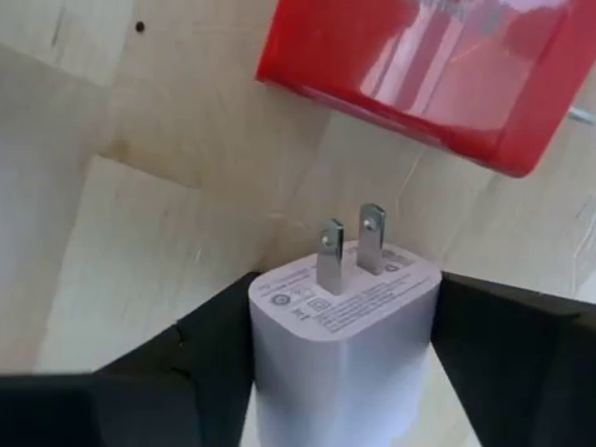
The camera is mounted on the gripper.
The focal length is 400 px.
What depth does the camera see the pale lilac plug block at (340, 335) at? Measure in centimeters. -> Around 7.6 cm.
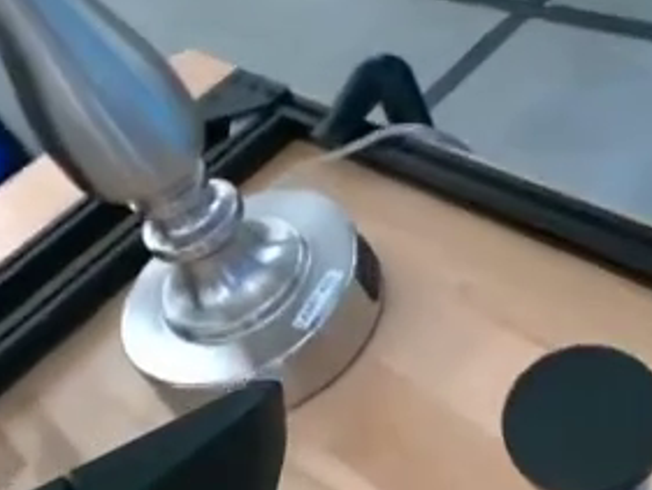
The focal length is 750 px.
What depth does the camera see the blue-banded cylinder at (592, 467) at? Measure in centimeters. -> Around 18.5 cm.
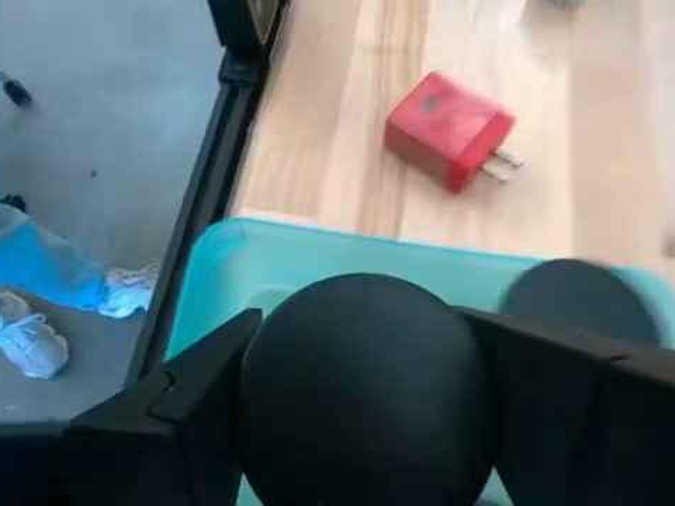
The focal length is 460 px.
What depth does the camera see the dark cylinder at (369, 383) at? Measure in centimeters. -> Around 7.5 cm.
